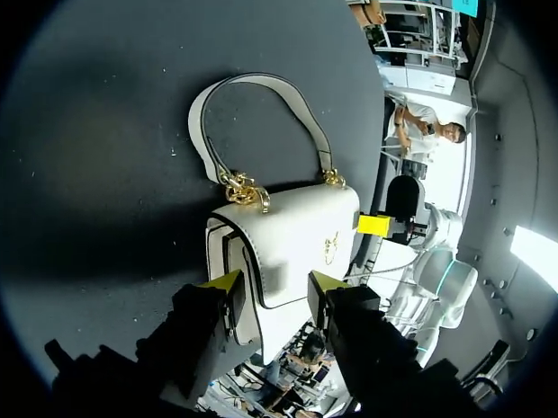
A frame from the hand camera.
Operator: Guess how far the bag located at (290, 239) is from the lens. [cm]
Robot: The camera is 12.5 cm from the bag located at (290, 239).
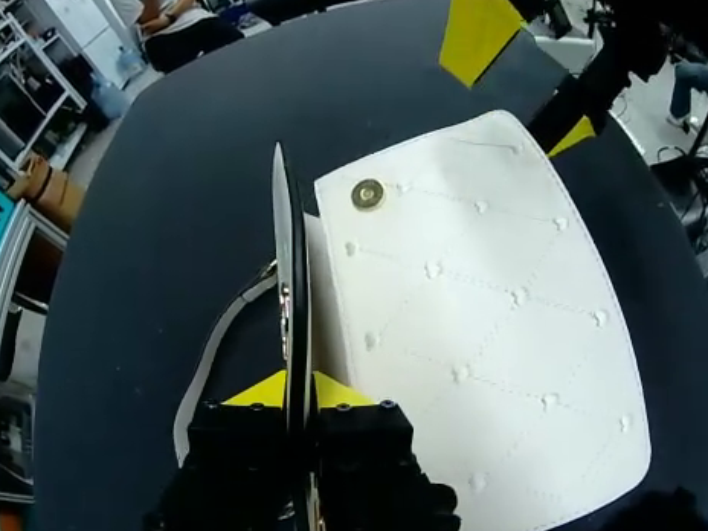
Operator: Guess how far pixel (208, 102) is from the lens. [cm]
Robot: The camera is 38.0 cm from pixel (208, 102).
